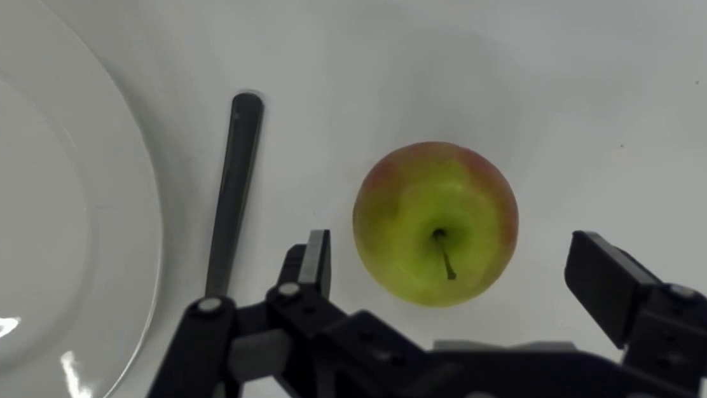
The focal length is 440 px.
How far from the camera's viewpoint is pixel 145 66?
0.21 metres

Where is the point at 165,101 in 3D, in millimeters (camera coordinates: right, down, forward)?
(-93, -48, 216)

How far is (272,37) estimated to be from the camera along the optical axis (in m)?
0.21

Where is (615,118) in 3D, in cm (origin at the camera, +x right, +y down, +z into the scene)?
(12.6, -3.9, 20.6)

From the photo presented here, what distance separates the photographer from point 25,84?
0.671ft

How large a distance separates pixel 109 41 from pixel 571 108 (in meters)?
0.23

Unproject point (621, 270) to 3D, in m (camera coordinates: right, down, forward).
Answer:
(0.077, 0.021, 0.124)

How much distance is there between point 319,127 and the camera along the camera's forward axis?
214 mm

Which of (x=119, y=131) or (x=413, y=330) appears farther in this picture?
(x=413, y=330)

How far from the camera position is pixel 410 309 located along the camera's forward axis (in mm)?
229

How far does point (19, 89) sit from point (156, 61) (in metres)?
0.06

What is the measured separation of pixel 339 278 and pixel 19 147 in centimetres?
16.9

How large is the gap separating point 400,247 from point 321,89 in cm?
9.3

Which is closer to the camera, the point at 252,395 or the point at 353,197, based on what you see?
the point at 353,197

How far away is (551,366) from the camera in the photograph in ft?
0.27

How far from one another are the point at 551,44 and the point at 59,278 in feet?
0.88

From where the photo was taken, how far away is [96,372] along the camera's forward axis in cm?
22.1

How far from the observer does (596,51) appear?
201 millimetres

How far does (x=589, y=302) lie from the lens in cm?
14.2

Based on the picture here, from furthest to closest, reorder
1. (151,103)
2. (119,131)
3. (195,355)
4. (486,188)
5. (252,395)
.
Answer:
(252,395) > (151,103) > (119,131) > (486,188) > (195,355)

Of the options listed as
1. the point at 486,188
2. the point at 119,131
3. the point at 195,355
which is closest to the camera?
the point at 195,355

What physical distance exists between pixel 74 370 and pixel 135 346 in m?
0.04
